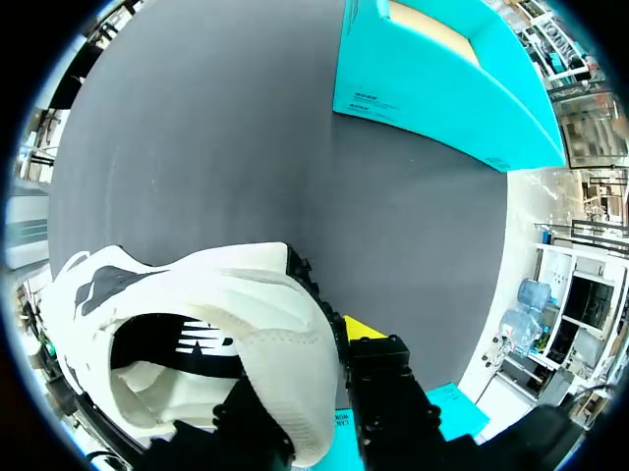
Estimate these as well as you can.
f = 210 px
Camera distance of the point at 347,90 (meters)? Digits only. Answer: 0.149
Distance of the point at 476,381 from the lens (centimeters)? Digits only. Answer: 146.7
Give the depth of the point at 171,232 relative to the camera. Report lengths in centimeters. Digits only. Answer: 18.3
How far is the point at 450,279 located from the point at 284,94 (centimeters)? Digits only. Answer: 31.6
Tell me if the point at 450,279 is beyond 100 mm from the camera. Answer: Yes
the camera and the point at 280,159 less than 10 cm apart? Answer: No
